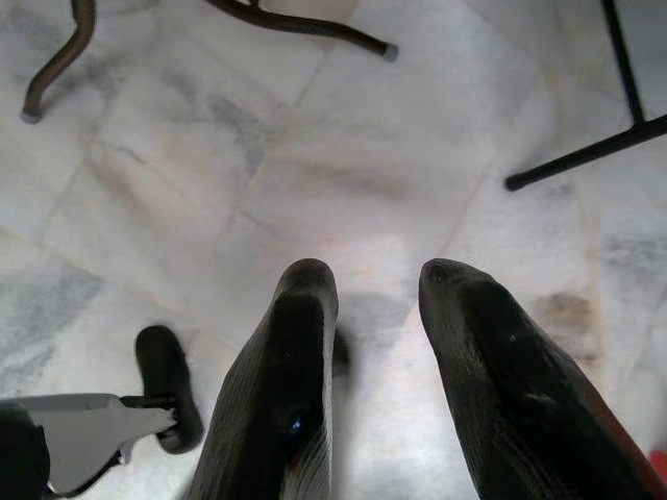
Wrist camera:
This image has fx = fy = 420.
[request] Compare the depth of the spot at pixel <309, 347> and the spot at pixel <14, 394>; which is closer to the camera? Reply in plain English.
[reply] Comparing how far the spot at pixel <309, 347> and the spot at pixel <14, 394> are from the camera, the nearer is the spot at pixel <309, 347>.
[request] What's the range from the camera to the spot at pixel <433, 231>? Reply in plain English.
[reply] The estimated depth of the spot at pixel <433, 231> from the camera is 64.5 centimetres.
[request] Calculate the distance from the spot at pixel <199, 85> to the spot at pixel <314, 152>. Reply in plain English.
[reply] The spot at pixel <314, 152> lies at a distance from the spot at pixel <199, 85> of about 22.2 centimetres.
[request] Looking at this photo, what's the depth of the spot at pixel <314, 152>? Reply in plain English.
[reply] The spot at pixel <314, 152> sits 66.0 centimetres from the camera.
